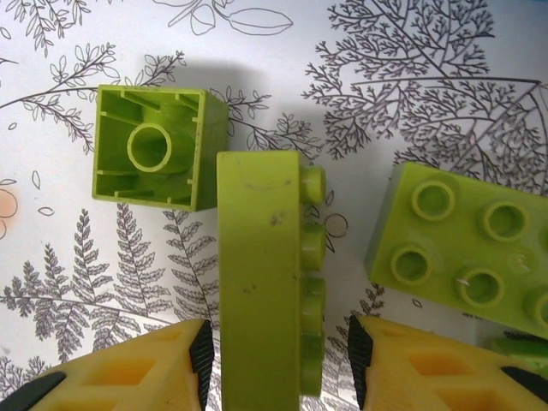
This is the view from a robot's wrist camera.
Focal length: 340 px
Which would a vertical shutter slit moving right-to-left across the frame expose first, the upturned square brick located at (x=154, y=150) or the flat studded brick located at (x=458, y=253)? the flat studded brick
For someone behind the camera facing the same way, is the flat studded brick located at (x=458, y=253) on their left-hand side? no
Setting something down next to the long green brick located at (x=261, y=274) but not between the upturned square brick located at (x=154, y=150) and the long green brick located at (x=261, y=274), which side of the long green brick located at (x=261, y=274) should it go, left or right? right
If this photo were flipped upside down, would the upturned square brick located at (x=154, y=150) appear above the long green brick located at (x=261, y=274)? no
